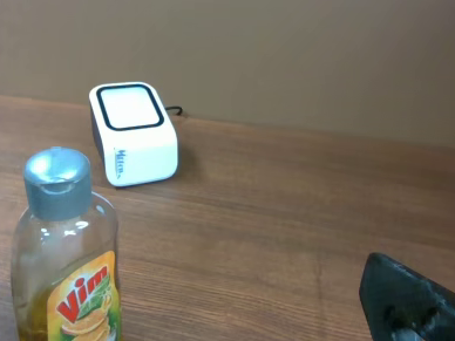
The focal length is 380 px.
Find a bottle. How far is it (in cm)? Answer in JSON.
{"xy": [66, 282], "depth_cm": 19.0}
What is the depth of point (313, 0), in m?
0.53
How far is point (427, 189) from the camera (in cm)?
47.8
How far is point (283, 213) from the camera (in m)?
0.42
